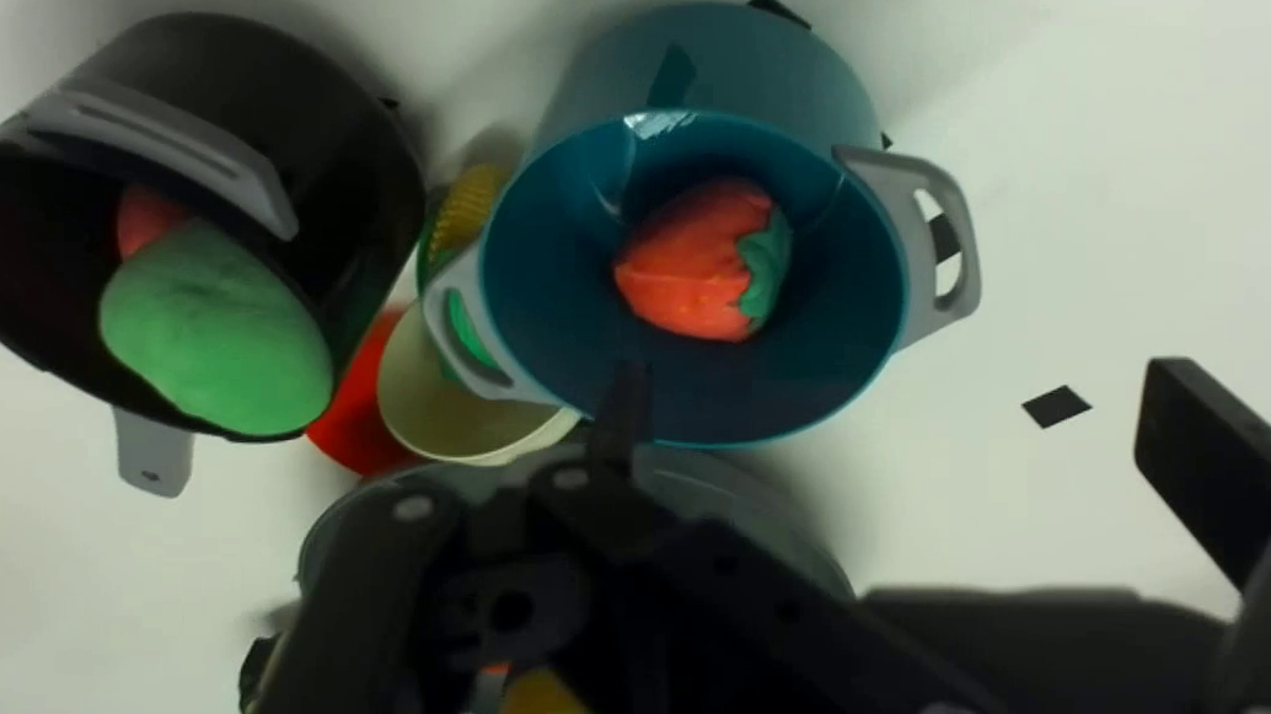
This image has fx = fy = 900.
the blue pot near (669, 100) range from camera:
21.4cm
